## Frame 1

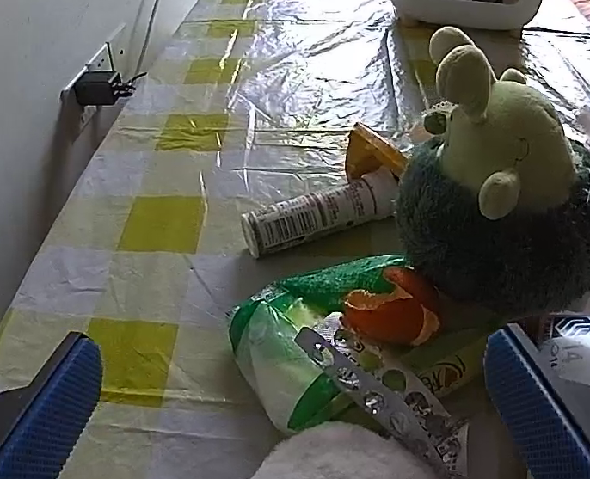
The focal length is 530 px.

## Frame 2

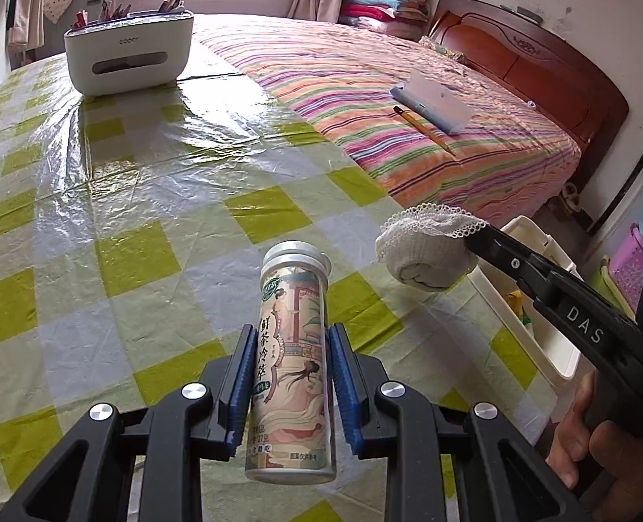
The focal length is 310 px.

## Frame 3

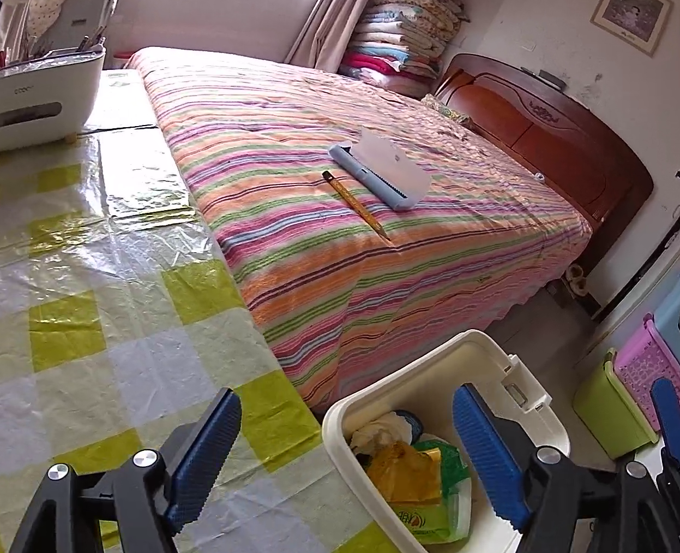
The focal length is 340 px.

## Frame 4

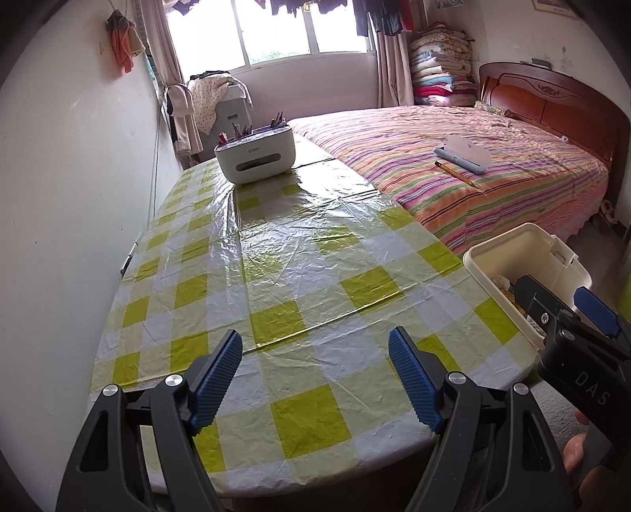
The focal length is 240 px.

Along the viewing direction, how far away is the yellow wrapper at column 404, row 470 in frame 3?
22.5 cm.
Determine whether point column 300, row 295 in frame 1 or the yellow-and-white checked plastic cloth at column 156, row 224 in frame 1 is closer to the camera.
Point column 300, row 295 in frame 1.
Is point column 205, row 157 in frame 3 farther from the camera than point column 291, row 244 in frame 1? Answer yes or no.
Yes.
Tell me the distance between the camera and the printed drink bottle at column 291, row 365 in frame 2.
9.7 cm.
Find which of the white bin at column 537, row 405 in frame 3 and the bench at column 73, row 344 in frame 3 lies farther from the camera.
The white bin.
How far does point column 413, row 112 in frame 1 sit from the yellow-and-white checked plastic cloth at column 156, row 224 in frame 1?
24.7 cm.
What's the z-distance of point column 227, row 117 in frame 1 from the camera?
45.8 cm.
